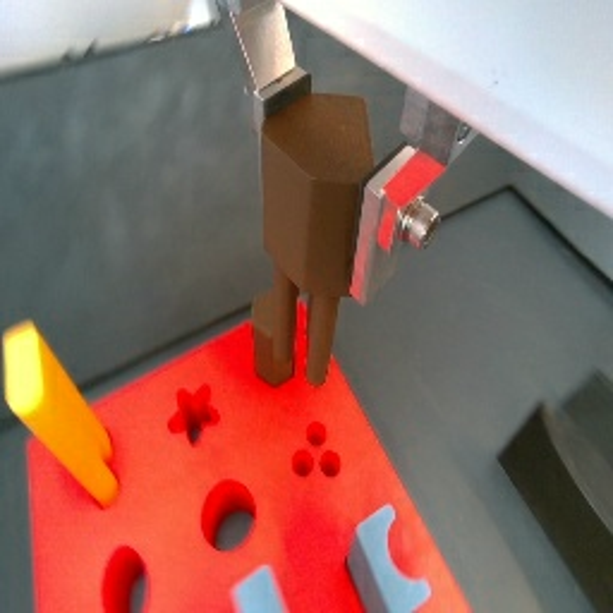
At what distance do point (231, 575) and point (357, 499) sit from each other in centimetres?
9.1

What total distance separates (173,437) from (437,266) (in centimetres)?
31.6

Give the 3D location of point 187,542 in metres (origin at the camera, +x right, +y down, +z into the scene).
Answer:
(-0.073, 0.114, 0.243)

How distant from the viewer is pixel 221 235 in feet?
1.24

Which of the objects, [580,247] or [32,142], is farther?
[580,247]

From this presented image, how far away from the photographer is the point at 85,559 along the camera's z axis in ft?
0.78

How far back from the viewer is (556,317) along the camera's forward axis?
0.40 metres

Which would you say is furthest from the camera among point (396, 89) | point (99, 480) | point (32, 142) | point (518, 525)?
point (396, 89)

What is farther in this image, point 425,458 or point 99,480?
point 425,458

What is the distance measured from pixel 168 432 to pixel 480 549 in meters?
0.25

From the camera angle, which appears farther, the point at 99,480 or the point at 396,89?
the point at 396,89

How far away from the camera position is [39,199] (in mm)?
324

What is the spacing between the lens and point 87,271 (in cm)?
34.1

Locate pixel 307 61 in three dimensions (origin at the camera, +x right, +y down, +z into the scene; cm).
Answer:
(0.9, -19.6, 39.3)

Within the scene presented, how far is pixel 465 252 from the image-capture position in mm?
445

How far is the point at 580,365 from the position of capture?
0.37 meters

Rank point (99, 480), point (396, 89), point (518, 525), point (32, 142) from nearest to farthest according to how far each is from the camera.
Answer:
point (99, 480) < point (518, 525) < point (32, 142) < point (396, 89)

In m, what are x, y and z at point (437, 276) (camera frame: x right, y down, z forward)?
(0.157, -0.028, 0.426)

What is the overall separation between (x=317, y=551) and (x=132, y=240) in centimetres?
26.1

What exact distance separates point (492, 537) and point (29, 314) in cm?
41.3

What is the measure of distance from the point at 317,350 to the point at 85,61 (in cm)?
31.2

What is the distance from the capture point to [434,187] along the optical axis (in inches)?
18.04

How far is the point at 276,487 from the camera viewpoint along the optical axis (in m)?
0.26
